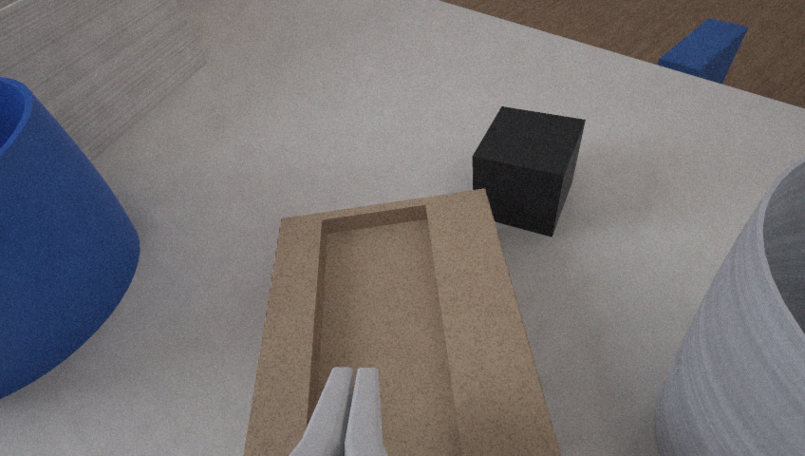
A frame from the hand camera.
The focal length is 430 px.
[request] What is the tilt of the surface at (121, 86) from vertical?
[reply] Approximately 0°.
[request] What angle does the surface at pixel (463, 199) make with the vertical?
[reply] Approximately 90°.
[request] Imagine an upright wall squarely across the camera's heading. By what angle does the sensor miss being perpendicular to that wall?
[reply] Approximately 42°.
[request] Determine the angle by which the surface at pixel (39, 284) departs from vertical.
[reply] Approximately 3°.
